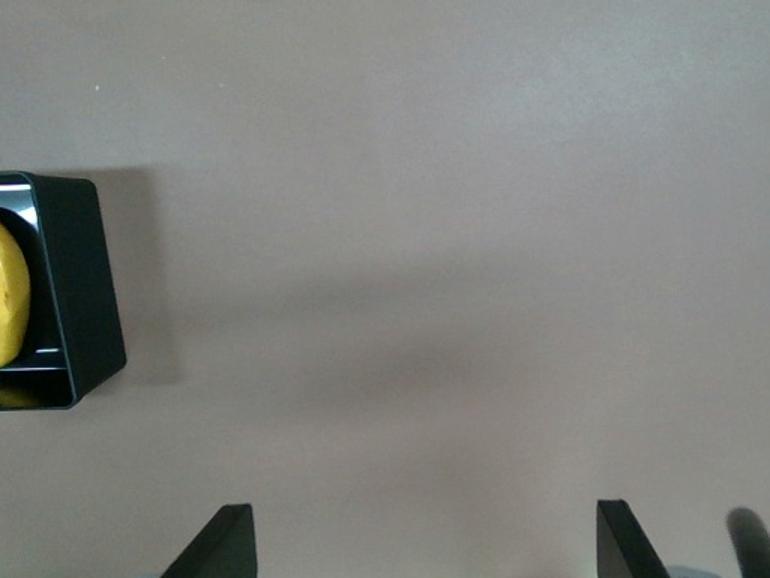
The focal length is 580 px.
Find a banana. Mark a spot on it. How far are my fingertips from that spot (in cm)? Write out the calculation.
Where the fingertips would meet: pixel (426, 511), depth ≈ 16.4 cm
Banana: pixel (3, 290), depth ≈ 62.6 cm
Forward = object depth - fingertip depth = 62.6 - 16.4 = 46.2 cm
Right of the fingertips ≈ -49.1 cm
Down from the fingertips ≈ -7.0 cm
Total distance = √(forward² + right² + down²) = √(46.2² + (-49.1)² + (-7.0)²) = 67.8 cm
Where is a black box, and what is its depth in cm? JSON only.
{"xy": [78, 290], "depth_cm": 59.9}
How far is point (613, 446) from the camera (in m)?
0.680
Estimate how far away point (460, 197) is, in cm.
62.6
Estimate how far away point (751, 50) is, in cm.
57.6
